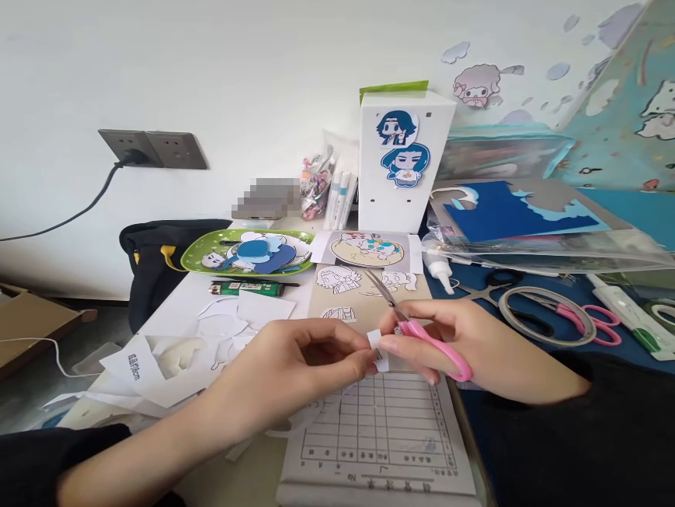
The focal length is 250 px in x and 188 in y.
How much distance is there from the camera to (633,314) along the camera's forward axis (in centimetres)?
26.2

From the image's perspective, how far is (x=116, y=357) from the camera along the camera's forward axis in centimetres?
23.5

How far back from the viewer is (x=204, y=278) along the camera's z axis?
0.32 meters

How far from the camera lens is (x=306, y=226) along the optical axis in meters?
0.43

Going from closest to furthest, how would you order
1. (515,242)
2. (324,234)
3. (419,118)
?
(419,118) → (515,242) → (324,234)

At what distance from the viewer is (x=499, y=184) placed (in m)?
0.35

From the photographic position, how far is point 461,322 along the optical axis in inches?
6.32

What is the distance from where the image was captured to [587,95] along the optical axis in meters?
0.36

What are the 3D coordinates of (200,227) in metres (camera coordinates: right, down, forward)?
(-0.331, -0.084, 0.603)

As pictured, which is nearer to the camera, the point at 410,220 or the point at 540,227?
the point at 540,227

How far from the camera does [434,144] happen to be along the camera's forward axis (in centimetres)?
26.7

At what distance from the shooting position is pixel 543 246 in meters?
0.28

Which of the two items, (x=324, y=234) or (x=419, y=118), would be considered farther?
(x=324, y=234)

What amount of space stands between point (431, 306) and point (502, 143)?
36.6 cm

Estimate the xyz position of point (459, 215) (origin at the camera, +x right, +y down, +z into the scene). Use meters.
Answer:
(0.156, -0.065, 0.310)

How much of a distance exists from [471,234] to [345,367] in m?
0.24

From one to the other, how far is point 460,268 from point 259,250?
279 mm

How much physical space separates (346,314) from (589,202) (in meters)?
0.38

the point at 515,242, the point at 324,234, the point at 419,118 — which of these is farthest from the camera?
the point at 324,234

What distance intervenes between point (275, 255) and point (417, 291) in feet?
0.62

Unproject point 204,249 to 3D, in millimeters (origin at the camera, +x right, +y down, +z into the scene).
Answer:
(-192, -7, 360)

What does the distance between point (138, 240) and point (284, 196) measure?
0.38 metres
